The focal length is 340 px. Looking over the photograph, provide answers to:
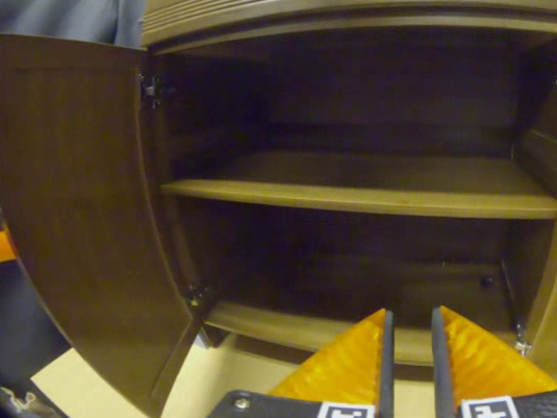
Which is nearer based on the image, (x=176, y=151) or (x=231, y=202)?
(x=176, y=151)

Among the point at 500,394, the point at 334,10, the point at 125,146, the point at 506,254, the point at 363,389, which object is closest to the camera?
the point at 500,394

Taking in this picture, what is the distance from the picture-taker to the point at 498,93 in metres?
0.441

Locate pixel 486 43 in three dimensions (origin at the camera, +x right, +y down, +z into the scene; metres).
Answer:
(0.283, -0.276, 0.355)

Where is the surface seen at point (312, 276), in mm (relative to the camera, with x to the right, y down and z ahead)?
(64, 157, 673)

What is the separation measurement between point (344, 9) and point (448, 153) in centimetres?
37.0

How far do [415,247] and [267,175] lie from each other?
403 mm

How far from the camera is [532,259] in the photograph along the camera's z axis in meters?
0.366

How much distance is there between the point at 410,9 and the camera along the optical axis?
24.2 cm

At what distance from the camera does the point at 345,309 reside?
55.6cm

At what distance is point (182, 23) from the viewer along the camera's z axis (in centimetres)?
34.8

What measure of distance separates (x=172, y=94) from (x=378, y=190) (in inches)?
13.06

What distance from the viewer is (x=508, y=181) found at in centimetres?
35.8

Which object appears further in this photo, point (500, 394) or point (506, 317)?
point (506, 317)

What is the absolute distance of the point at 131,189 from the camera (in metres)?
0.419

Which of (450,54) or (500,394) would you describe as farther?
(450,54)

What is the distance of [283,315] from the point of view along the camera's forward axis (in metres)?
0.555

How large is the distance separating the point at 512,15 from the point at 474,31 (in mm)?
60

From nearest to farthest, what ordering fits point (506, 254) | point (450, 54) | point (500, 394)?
1. point (500, 394)
2. point (450, 54)
3. point (506, 254)

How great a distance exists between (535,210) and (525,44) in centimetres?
25.7

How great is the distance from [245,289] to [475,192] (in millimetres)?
467

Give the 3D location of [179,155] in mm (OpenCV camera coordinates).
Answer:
(-155, -84, 490)

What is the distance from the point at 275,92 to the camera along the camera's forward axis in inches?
25.02
